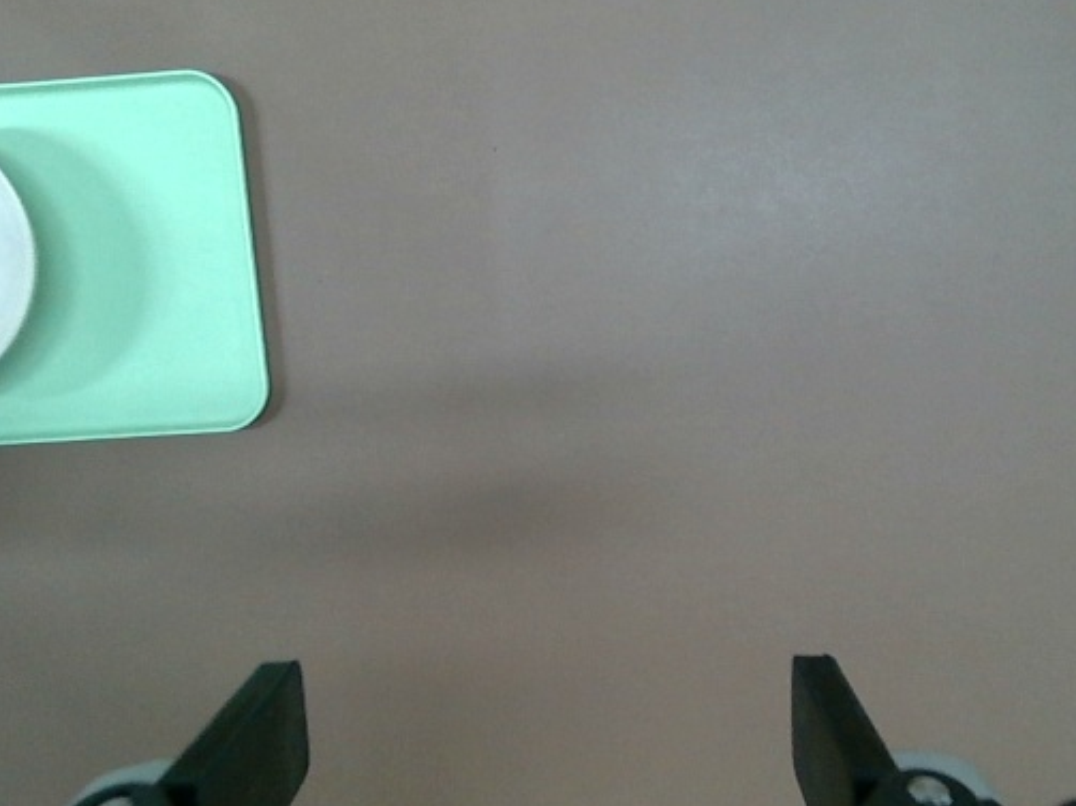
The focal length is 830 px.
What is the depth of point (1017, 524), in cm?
61.9
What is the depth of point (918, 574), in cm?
62.6
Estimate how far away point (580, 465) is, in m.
0.63
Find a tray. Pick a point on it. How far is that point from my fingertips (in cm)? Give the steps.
Where the fingertips would meet: pixel (549, 670), depth ~ 16.4 cm
Tray: pixel (140, 343), depth ~ 62.3 cm
Ahead = object depth - fingertip depth = 62.3 - 16.4 = 45.9 cm
Right of the fingertips ~ -34.1 cm
Down from the fingertips ~ -7.9 cm
Total distance = sqrt(ahead**2 + right**2 + down**2) = sqrt(45.9**2 + (-34.1)**2 + (-7.9)**2) = 57.7 cm
